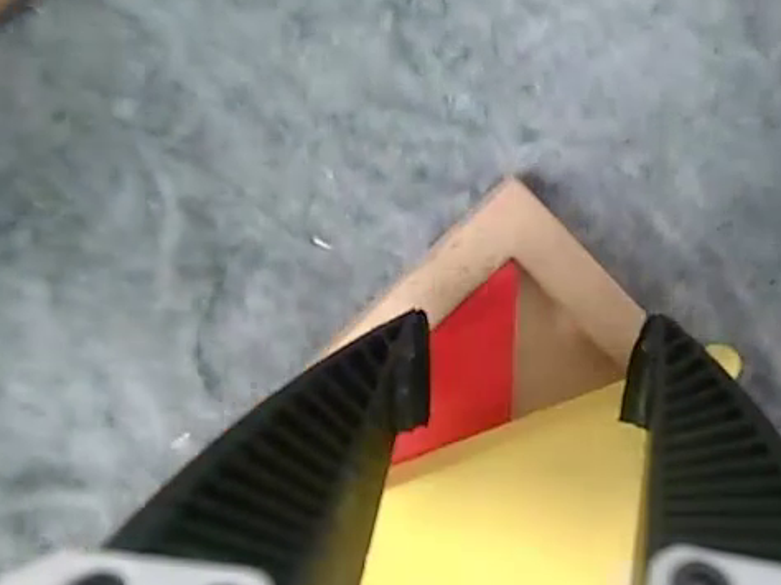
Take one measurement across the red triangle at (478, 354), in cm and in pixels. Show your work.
Physical span ≈ 3.6 cm
Endpoints: (449, 442), (509, 262)
Apparent span = sqrt((509 - 449)^2 + (442 - 262)^2) = 190 px
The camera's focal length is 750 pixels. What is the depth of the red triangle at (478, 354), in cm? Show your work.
Distance = focal length * physical span / apparent span = 750 * 3.6 / 190 = 14.2 cm
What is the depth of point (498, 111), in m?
0.137
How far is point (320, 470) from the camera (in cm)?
9.2
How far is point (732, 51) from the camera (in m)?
0.136
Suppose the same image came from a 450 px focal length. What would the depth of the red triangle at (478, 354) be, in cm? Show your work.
Distance = focal length * physical span / apparent span = 450 * 3.6 / 190 = 8.5 cm
